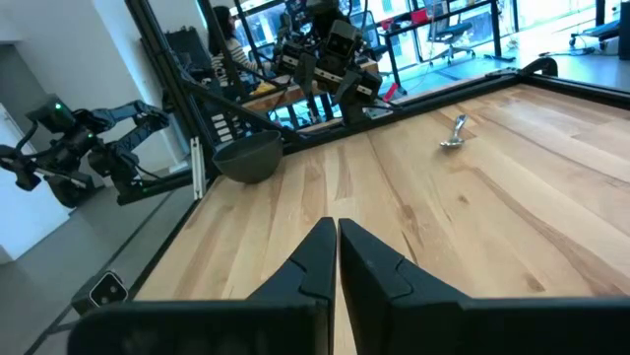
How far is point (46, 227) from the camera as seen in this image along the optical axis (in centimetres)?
365.6

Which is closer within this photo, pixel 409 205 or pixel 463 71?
pixel 409 205

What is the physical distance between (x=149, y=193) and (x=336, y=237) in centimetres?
82.6

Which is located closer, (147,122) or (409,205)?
(409,205)

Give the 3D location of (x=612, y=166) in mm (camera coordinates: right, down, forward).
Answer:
(343, -13, 365)

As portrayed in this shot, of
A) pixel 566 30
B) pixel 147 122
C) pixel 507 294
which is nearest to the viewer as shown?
pixel 507 294

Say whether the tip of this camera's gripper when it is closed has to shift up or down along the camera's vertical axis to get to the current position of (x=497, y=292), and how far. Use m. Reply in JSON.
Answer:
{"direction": "down", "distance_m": 0.078}

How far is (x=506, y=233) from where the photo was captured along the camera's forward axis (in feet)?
1.06

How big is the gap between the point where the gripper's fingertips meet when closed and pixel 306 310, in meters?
0.07

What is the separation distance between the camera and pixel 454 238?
1.124ft

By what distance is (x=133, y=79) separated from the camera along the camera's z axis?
407.8cm

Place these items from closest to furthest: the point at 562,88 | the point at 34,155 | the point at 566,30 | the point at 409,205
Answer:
the point at 409,205
the point at 562,88
the point at 34,155
the point at 566,30

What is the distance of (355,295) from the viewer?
84 millimetres

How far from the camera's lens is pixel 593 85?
0.55 m

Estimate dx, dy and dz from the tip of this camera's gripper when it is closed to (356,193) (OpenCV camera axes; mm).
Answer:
(57, 7, 390)

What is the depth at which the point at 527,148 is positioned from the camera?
1.506ft

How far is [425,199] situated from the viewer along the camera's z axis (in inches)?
16.72

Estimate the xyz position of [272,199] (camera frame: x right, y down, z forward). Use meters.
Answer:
(-0.074, 0.040, 0.579)

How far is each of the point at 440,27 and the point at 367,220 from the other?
5161 millimetres

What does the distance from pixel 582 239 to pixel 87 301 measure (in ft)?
1.74

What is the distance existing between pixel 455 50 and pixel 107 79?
485.9 centimetres

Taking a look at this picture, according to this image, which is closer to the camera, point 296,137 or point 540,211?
point 540,211

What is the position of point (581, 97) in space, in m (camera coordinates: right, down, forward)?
(0.465, -0.139, 0.552)

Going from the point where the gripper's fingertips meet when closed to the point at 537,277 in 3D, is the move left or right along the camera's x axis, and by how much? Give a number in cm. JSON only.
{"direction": "right", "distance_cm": 17.9}

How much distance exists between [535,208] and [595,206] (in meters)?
0.05

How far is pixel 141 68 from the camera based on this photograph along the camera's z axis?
424.5 centimetres

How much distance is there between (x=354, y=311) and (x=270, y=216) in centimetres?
44.5
